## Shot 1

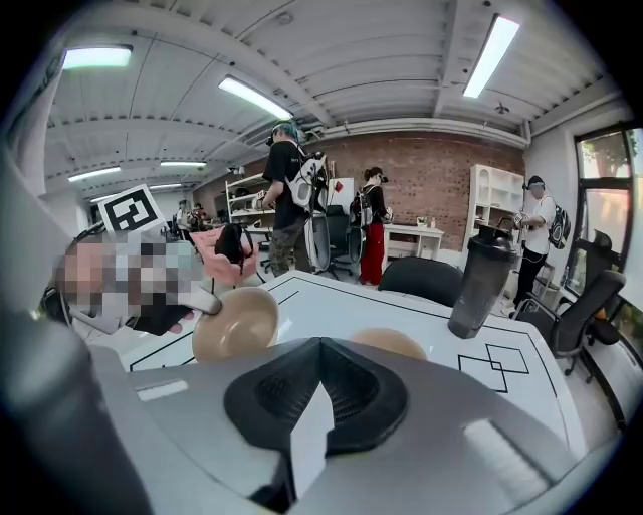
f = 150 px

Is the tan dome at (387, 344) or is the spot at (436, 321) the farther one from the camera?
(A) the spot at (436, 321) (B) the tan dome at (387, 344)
A
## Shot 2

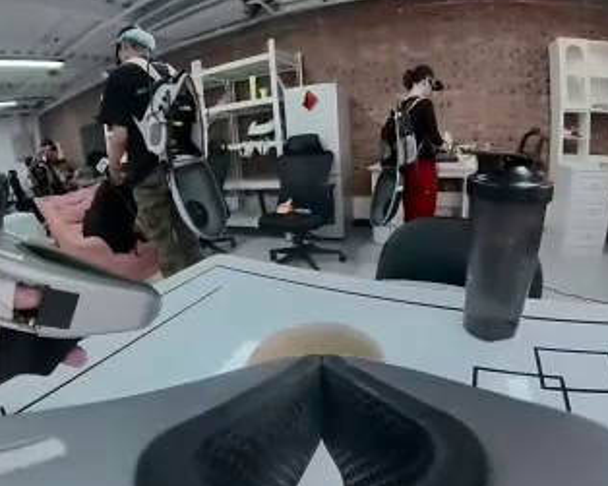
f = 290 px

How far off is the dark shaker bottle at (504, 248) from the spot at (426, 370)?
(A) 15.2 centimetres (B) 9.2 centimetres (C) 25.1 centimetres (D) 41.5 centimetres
A
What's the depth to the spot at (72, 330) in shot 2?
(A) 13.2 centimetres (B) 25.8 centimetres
A
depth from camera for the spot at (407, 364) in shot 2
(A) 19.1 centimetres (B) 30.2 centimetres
B
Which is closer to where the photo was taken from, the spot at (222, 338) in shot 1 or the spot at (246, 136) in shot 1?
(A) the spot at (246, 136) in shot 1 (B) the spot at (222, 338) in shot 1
B
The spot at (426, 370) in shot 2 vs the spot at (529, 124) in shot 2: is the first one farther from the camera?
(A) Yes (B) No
B
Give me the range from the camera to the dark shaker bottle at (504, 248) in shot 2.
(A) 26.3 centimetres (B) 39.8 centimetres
A
